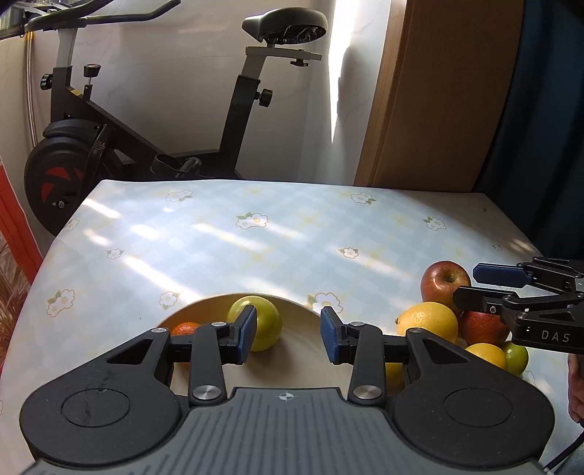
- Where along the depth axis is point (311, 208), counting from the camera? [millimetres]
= 418
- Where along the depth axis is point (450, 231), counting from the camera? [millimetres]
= 414
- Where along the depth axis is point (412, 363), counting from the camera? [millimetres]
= 78
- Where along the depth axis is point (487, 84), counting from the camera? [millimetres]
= 379
